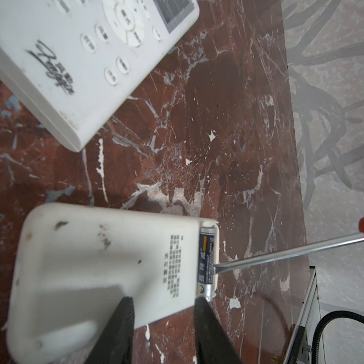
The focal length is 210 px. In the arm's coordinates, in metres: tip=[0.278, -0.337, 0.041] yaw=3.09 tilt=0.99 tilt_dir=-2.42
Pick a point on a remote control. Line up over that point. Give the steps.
Remote control: pixel (96, 262)
Where the gripper would land: (141, 304)
Gap right in the picture: about -0.025 m
Gap up in the picture: about 0.021 m
Picture right, in the arm's axes = (cos(yaw), sin(yaw)) = (cos(3.09), sin(3.09)) = (-0.999, 0.052)
Picture up, in the arm's axes = (-sin(yaw), cos(yaw)) = (-0.052, -0.999)
Move = gap right * picture right + gap up * picture up = -0.025 * (-0.999, 0.052) + 0.021 * (-0.052, -0.999) = (0.024, -0.022) m
New position = tip + move = (0.278, -0.337) + (0.024, -0.022) = (0.302, -0.359) m
Length of the move = sqrt(0.024^2 + (-0.022)^2) = 0.033 m
Already lined up (within 0.02 m)? 0.033 >= 0.02, so no
